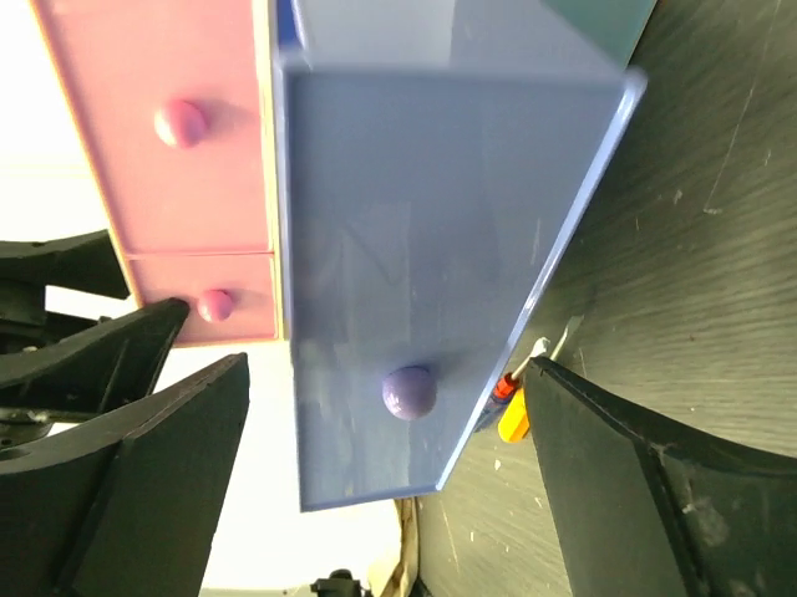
Distance of the drawer near (x=201, y=280) from the gripper fingertips (centimeters)? -> 17.0
